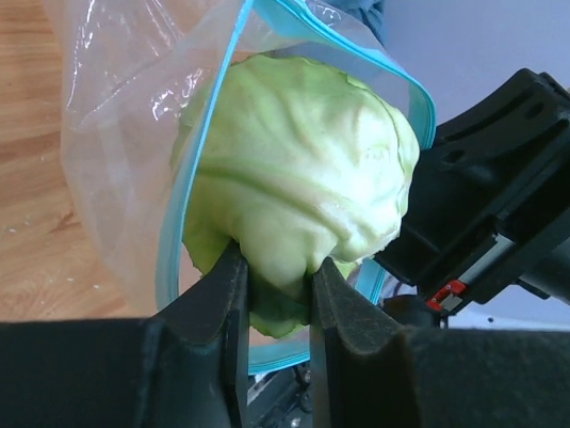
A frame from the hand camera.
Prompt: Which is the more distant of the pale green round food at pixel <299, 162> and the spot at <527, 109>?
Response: spot at <527, 109>

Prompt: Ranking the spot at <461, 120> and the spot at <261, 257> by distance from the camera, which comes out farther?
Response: spot at <461, 120>

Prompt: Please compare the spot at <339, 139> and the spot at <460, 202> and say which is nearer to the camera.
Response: spot at <339, 139>

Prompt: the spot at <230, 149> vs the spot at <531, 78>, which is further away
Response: spot at <531, 78>

